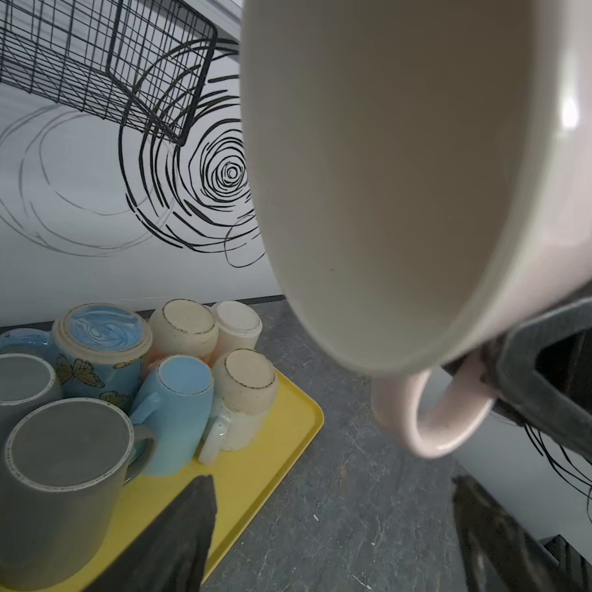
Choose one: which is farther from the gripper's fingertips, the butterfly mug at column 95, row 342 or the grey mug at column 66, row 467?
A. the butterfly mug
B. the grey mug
A. the butterfly mug
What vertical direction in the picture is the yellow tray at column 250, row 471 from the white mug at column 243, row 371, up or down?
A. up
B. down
B. down
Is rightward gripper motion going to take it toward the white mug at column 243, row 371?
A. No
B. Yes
A. No
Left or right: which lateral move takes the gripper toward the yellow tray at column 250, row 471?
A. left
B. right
A. left
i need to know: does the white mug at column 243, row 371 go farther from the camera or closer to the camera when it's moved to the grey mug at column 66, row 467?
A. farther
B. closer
B. closer
